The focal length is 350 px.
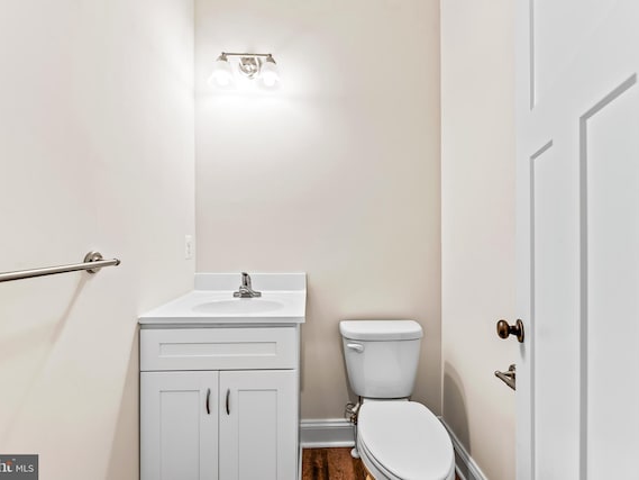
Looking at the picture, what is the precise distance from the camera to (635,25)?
0.42 m

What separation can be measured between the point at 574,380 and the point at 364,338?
1.16 metres

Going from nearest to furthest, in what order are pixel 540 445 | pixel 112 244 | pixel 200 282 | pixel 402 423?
1. pixel 540 445
2. pixel 112 244
3. pixel 402 423
4. pixel 200 282

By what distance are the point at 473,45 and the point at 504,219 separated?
32.3 inches

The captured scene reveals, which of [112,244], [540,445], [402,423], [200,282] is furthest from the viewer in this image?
[200,282]

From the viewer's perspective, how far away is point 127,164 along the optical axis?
118 cm

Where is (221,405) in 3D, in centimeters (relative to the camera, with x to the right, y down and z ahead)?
(-36, 60, 127)

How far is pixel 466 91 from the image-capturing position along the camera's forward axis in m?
1.60

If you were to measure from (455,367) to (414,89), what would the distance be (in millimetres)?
1492

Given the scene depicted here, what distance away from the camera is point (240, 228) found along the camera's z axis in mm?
1900

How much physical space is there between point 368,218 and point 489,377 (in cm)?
94

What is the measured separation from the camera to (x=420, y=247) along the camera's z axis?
1.92m

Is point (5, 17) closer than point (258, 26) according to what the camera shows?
Yes

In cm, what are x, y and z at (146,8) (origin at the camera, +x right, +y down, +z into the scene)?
(-66, -88, 132)

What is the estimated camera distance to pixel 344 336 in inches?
68.5

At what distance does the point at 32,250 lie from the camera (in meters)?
0.78

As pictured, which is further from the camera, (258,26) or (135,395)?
(258,26)

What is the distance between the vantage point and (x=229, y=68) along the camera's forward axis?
1.84 metres

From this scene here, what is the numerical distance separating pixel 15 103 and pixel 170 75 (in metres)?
0.94

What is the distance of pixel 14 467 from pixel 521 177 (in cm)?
123

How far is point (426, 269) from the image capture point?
1923 mm

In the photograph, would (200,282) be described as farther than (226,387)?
Yes

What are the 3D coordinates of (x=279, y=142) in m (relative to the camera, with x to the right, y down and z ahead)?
(-0.22, -0.54, 1.91)
